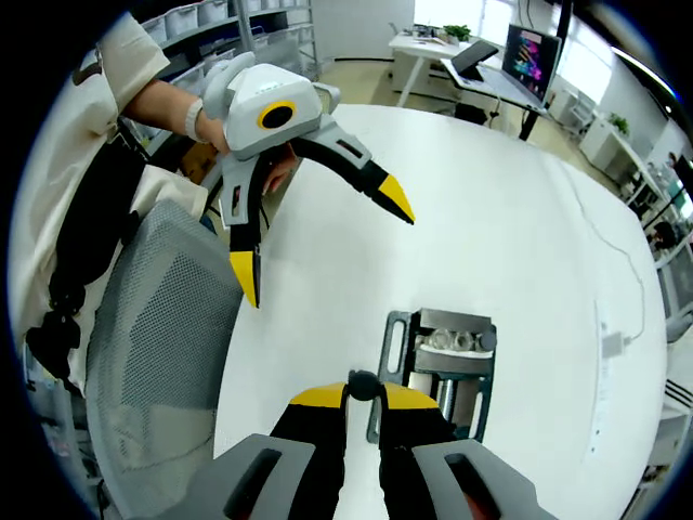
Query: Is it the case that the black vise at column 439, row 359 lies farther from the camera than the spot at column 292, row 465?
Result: Yes.
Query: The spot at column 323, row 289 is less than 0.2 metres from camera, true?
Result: No.
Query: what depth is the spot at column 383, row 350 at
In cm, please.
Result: 23.3 centimetres or so.
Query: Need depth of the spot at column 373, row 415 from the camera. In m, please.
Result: It's roughly 0.205 metres from the lens.
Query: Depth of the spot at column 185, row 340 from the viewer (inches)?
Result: 8.7 inches.
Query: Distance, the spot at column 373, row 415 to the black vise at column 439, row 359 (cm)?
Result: The distance is about 9.1 centimetres.
